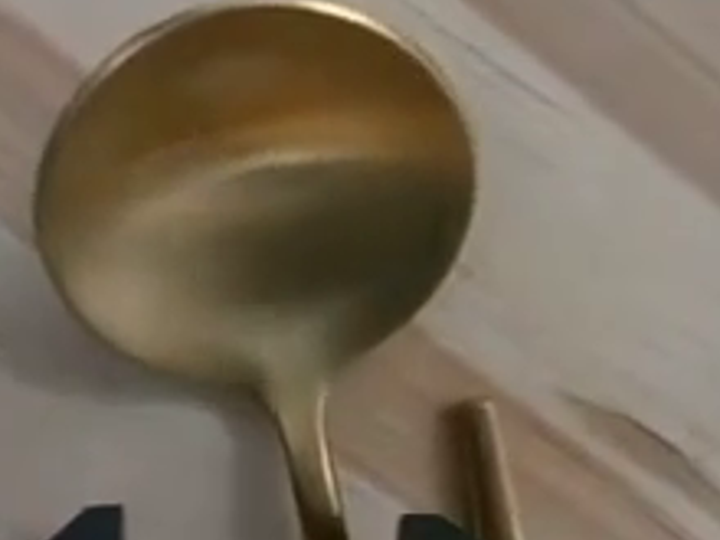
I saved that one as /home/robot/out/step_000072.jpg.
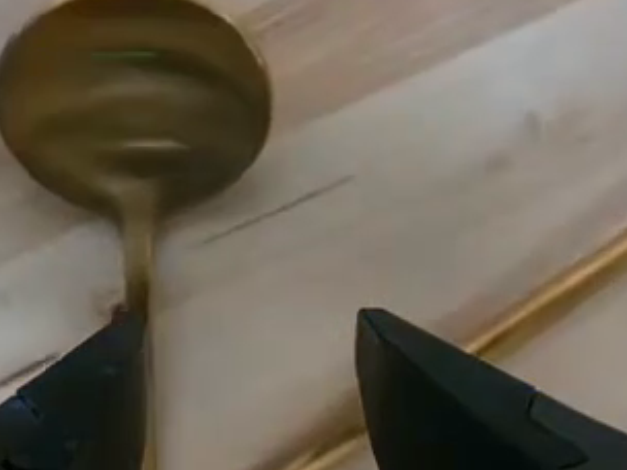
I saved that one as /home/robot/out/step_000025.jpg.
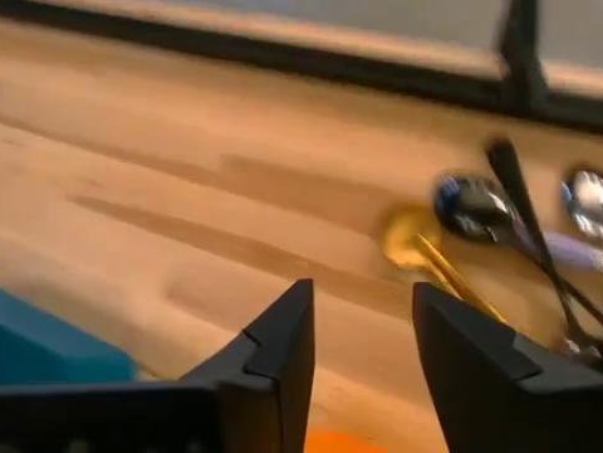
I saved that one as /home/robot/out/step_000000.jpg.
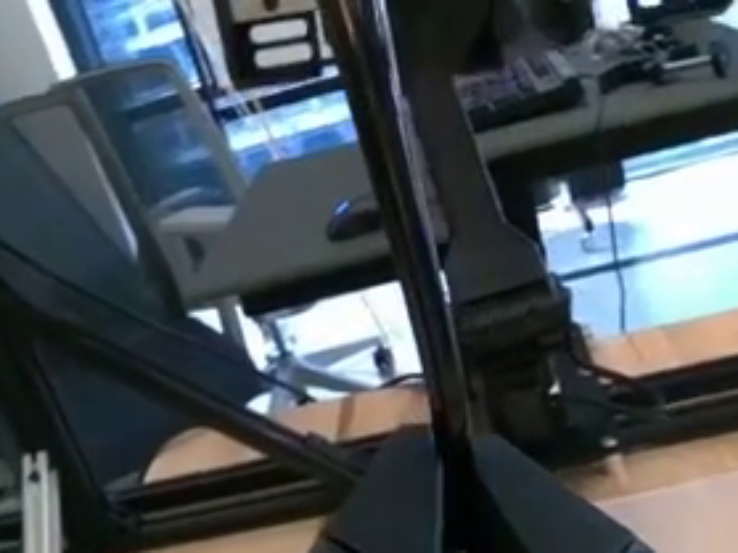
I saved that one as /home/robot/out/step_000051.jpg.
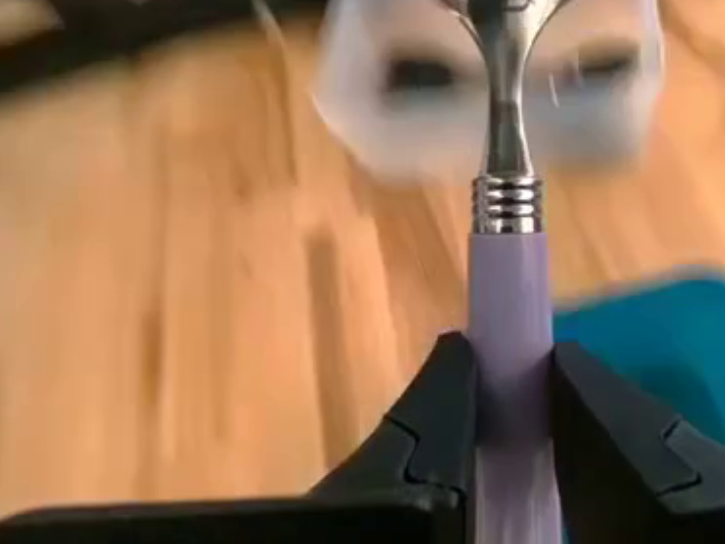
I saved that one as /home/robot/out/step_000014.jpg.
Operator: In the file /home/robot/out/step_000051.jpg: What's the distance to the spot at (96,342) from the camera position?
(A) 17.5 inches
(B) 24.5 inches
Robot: B
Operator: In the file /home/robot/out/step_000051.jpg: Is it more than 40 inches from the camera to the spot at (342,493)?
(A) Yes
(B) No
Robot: B
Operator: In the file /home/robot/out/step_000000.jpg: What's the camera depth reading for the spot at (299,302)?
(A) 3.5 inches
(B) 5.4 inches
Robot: A
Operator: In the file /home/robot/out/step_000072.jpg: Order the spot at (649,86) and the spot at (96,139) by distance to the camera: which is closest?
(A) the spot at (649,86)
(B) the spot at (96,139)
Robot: B
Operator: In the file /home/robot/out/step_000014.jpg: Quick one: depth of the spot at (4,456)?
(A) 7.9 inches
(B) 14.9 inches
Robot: B
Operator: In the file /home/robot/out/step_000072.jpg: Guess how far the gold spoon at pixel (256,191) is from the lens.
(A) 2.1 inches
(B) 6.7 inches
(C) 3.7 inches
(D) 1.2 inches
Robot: C
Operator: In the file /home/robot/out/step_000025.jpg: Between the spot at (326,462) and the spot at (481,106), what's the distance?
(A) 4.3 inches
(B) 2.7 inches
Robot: B
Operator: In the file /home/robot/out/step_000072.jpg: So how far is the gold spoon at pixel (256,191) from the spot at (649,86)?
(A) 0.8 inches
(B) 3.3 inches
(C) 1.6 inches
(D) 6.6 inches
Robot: C
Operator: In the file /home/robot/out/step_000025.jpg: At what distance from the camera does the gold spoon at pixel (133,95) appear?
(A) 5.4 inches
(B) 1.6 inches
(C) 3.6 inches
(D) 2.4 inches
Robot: C
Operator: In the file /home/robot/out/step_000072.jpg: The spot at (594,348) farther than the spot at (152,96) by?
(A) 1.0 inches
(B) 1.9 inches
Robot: A
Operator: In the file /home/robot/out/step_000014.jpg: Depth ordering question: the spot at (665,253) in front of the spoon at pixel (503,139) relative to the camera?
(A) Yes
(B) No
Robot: B
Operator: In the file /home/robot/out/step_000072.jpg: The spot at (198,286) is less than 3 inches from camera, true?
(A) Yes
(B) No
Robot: B
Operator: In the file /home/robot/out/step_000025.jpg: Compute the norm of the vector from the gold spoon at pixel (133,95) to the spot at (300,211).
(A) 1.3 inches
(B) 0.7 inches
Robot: A
